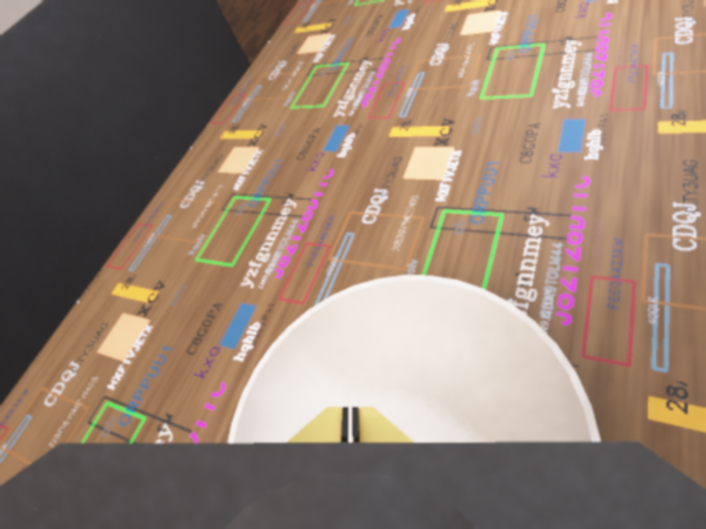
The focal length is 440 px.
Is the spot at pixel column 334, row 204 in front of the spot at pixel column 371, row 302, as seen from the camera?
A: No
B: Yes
A
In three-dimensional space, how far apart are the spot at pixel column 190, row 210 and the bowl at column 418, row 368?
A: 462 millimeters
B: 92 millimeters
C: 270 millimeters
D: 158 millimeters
C
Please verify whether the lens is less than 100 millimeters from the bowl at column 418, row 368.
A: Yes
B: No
B
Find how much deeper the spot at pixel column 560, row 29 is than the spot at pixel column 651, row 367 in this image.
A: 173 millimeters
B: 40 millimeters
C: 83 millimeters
A
